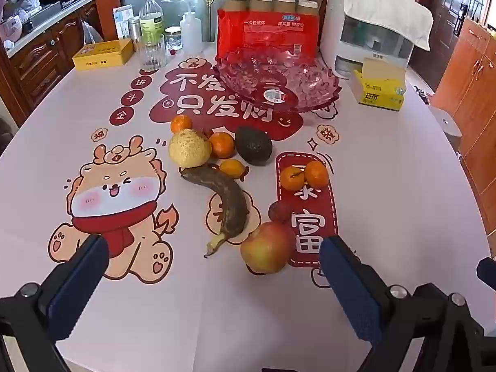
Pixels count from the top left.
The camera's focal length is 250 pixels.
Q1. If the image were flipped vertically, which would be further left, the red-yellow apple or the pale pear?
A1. the pale pear

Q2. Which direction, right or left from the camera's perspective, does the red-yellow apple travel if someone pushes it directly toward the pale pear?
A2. left

